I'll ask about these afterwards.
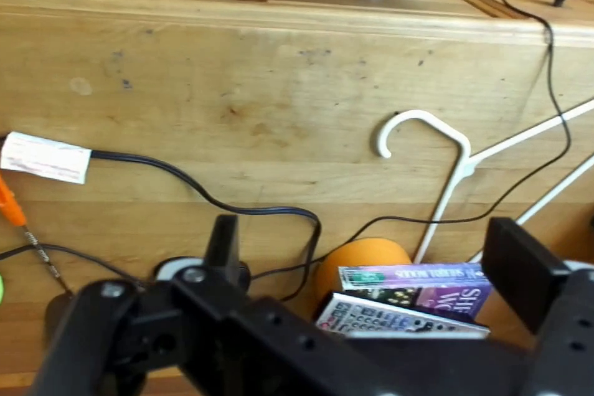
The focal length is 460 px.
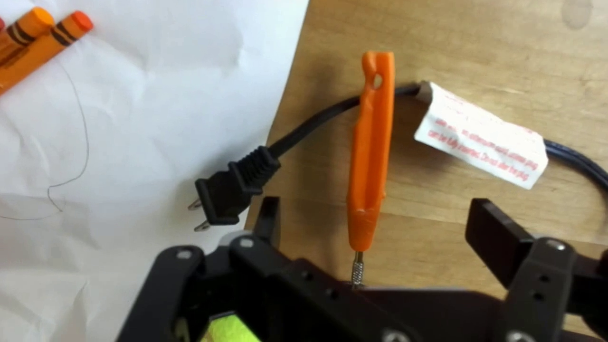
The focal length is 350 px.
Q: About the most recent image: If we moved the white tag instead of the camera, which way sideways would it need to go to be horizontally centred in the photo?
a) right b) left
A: b
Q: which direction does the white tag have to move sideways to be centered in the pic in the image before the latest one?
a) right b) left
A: a
